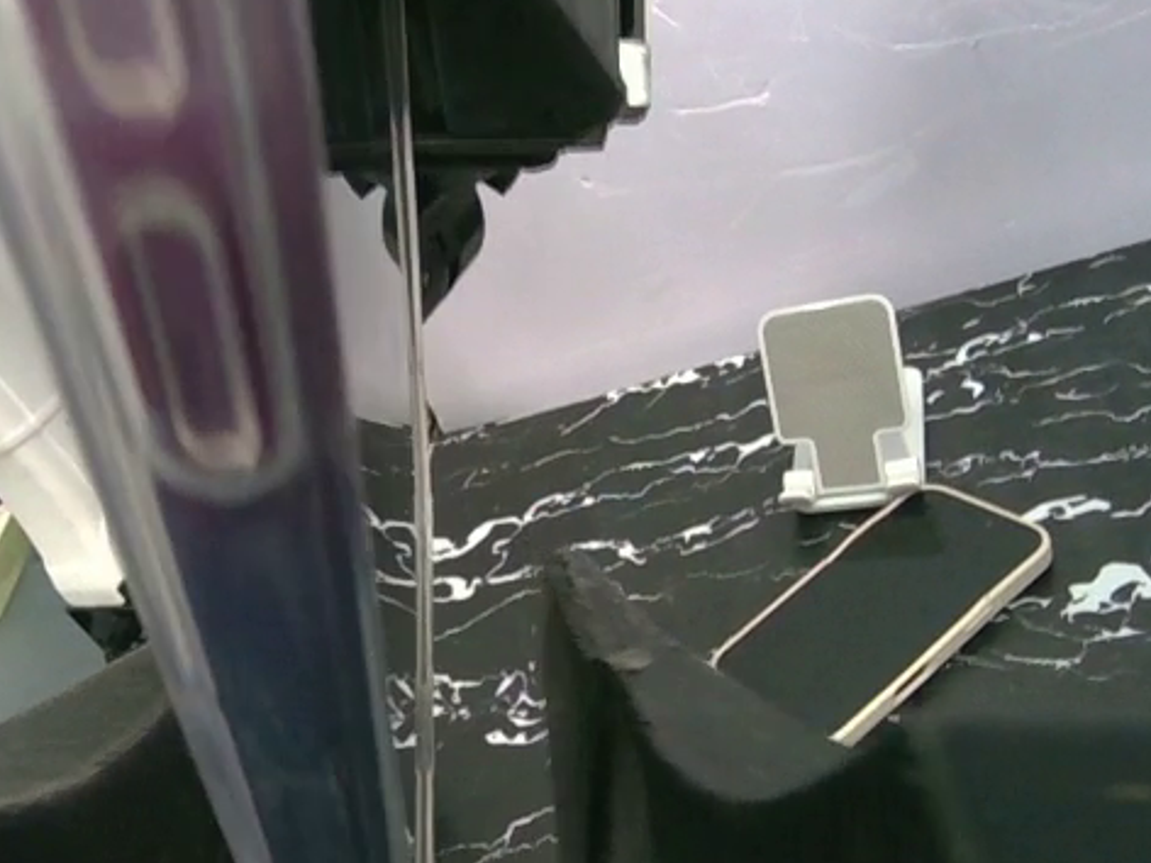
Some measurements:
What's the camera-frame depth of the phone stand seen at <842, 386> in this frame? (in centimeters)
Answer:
I'd estimate 51.8 cm.
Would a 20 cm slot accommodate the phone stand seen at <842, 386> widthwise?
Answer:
Yes
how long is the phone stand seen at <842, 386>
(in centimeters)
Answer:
Maybe 10.5 cm.
